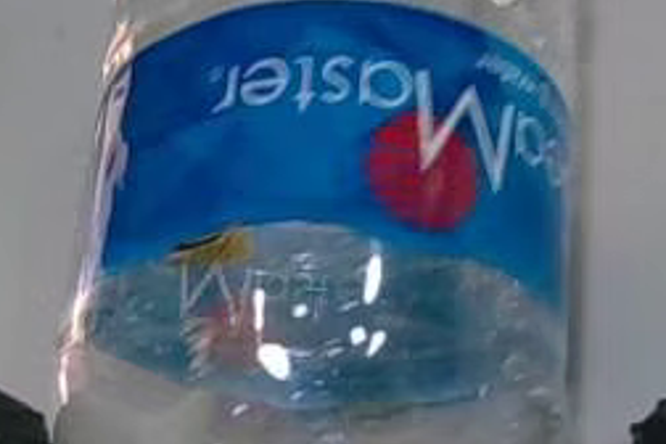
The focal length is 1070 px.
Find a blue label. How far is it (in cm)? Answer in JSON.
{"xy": [376, 120], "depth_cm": 9.9}
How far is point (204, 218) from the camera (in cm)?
10.0
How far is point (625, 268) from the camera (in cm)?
12.3
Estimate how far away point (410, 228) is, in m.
0.097
